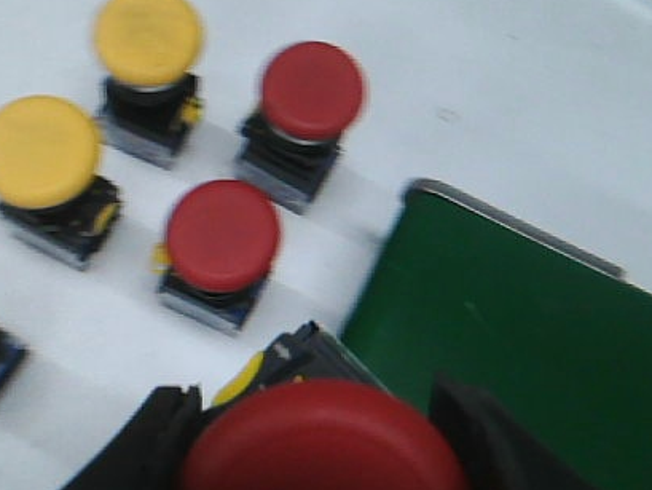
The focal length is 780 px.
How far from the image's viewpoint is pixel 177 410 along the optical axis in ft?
0.372

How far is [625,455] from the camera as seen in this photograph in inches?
9.98

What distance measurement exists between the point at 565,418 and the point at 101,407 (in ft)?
0.554

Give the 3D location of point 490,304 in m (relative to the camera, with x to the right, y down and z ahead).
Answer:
(0.055, 0.020, 0.261)

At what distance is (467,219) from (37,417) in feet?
0.574

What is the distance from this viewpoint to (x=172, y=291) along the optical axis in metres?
0.285

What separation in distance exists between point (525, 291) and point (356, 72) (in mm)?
95

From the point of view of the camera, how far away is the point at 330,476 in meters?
0.095

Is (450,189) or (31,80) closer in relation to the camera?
(450,189)

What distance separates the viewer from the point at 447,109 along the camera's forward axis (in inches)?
14.29

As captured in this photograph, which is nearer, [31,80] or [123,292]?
[123,292]

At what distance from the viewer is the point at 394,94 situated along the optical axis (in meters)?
0.361

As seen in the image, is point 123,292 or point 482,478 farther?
point 123,292

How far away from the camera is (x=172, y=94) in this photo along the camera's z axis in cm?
29.5

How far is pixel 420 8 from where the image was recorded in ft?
1.240

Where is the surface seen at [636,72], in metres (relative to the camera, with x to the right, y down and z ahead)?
(0.151, -0.084, 0.387)

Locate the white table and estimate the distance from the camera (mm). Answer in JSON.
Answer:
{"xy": [552, 74], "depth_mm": 379}

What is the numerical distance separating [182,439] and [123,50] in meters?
0.184
